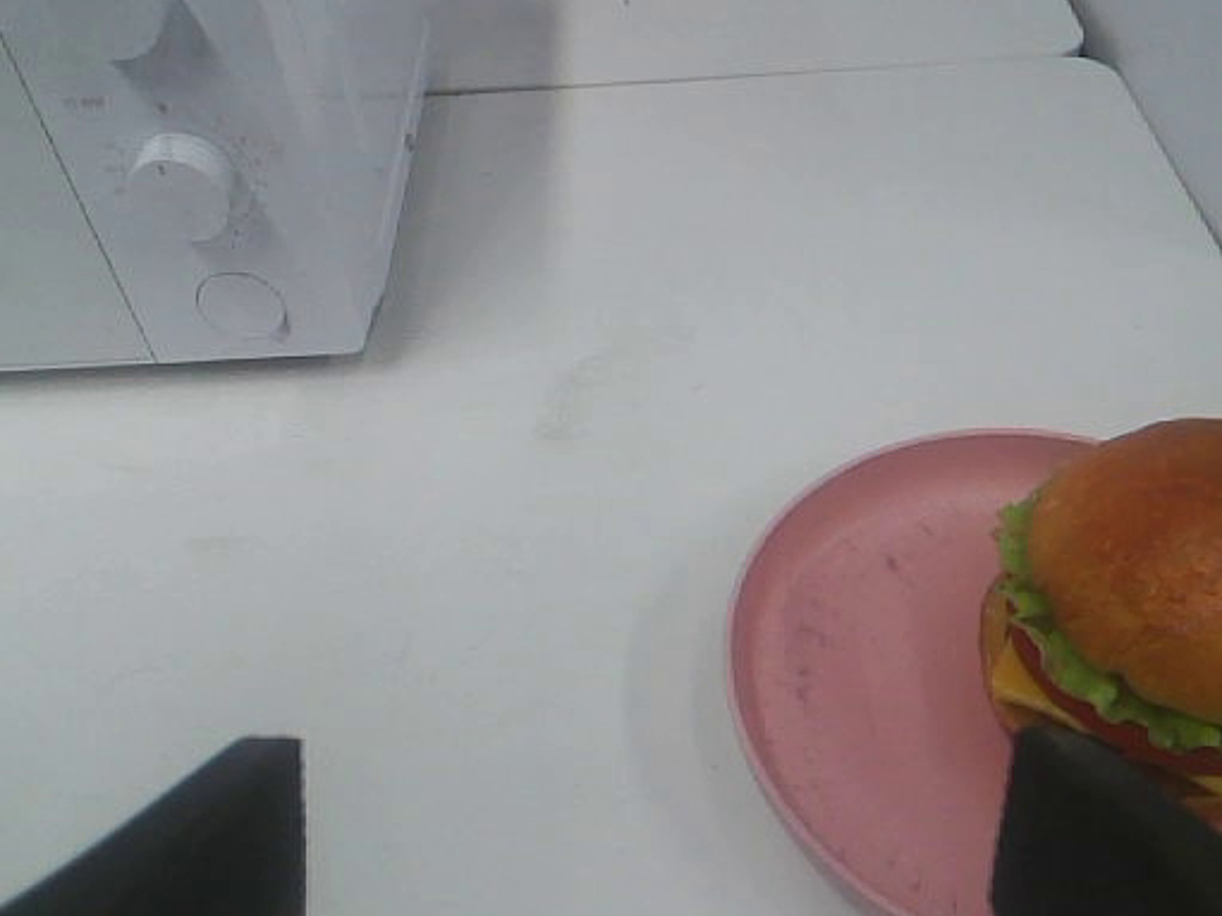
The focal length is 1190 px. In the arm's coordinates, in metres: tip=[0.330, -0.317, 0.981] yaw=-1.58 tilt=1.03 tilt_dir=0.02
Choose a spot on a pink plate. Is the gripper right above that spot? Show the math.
Pink plate: at (842, 678)
Spot straight below the gripper: below the picture
Error right in the picture: about 0.061 m
Error up in the picture: about 0.159 m
Picture right, in the arm's axes = (cos(yaw), sin(yaw)) = (cos(-1.58), sin(-1.58)) = (-0.009, -1.000)
Picture up, in the arm's axes = (-sin(yaw), cos(yaw)) = (1.000, -0.009)
Move = error right * picture right + error up * picture up = 0.061 * (-0.009, -1.000) + 0.159 * (1.000, -0.009) = (0.158, -0.062) m
Goal = tip + move = (0.330, -0.317) + (0.158, -0.062) = (0.488, -0.379) m
Length of the move = sqrt(0.158^2 + (-0.062)^2) = 0.170 m
Lined up (within 0.02 m)? 0.170 >= 0.02, so no
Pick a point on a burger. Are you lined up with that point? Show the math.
Burger: at (1213, 603)
Spot straight below the gripper: below the picture
Error right in the picture: about 0.141 m
Error up in the picture: about 0.118 m
Picture right, in the arm's axes = (cos(yaw), sin(yaw)) = (cos(-1.58), sin(-1.58)) = (-0.009, -1.000)
Picture up, in the arm's axes = (-sin(yaw), cos(yaw)) = (1.000, -0.009)
Move = error right * picture right + error up * picture up = 0.141 * (-0.009, -1.000) + 0.118 * (1.000, -0.009) = (0.117, -0.142) m
Goal = tip + move = (0.330, -0.317) + (0.117, -0.142) = (0.447, -0.459) m
Length of the move = sqrt(0.117^2 + (-0.142)^2) = 0.184 m
Lined up (within 0.02 m)? 0.184 >= 0.02, so no
